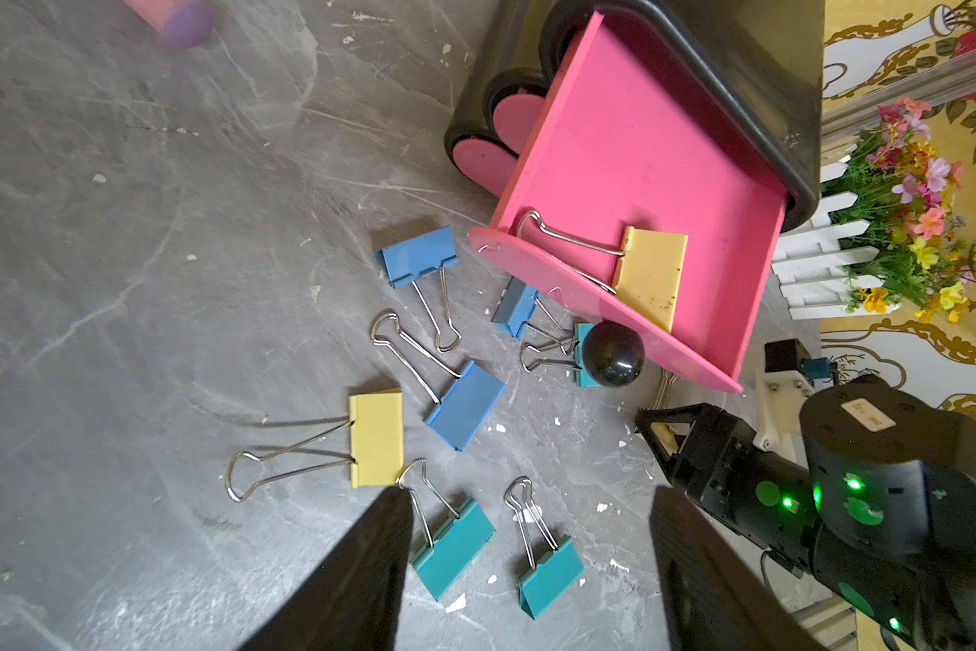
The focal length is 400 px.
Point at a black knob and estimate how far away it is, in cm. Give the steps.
Location: (611, 345)
Edges: (613, 322), (613, 386)
Apparent span = 386 - 322 = 64 px
Physical span ≈ 2.9 cm
Depth = focal length * physical span / apparent span = 400 * 2.9 / 64 = 18.1 cm
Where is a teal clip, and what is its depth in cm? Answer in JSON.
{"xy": [449, 551], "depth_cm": 25.2}
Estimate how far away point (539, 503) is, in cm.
31.2
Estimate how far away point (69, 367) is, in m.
0.182
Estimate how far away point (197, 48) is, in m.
0.223
